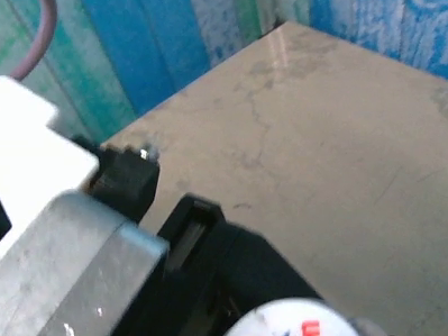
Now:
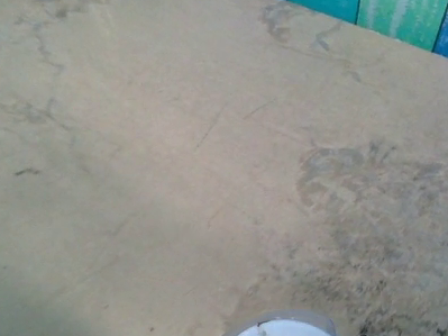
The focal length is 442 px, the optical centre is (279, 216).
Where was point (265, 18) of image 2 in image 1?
[436, 98]
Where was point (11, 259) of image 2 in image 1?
hidden
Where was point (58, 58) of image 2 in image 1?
[266, 120]
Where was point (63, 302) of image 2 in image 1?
hidden
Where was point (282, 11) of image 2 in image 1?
out of view
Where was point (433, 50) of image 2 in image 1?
out of view
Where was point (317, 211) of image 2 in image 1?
out of view
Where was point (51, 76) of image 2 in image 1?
[260, 134]
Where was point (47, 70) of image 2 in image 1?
[258, 128]
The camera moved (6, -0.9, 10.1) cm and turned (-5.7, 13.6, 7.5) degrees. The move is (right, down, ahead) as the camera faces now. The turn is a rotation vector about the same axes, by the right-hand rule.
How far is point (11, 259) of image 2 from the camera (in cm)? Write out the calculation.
Match in image 1: hidden, so can't triangulate
Estimated depth ≈ 35.5 cm
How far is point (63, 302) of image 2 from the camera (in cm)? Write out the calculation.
Match in image 1: hidden, so can't triangulate
Estimated depth ≈ 33.4 cm
